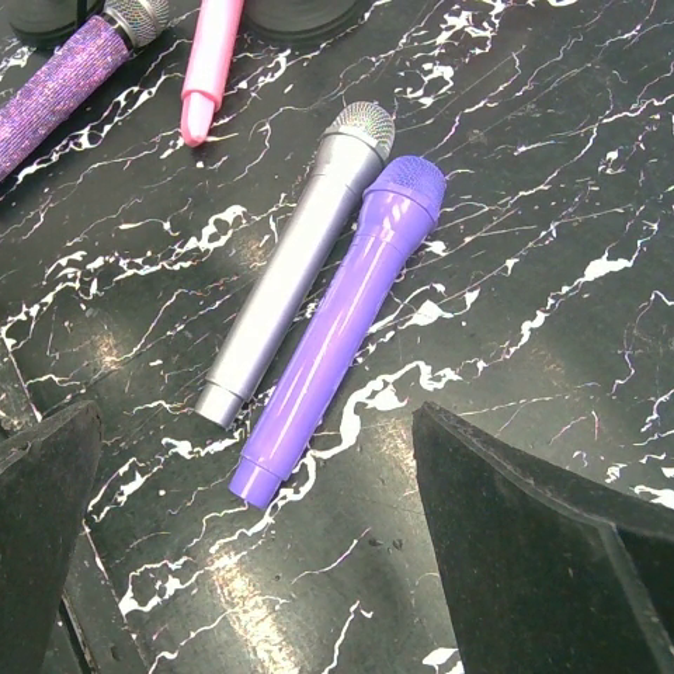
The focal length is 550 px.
To center on the pink microphone @ column 212, row 35, the arm must translate left.
Relative to the gripper, the glittery microphone @ column 128, row 24 is on the left.
The camera sees the pink microphone @ column 212, row 35 at a depth of 43 cm.
Measured along the approach axis, the fingertips are short of the glittery microphone @ column 128, row 24 by 42 cm.
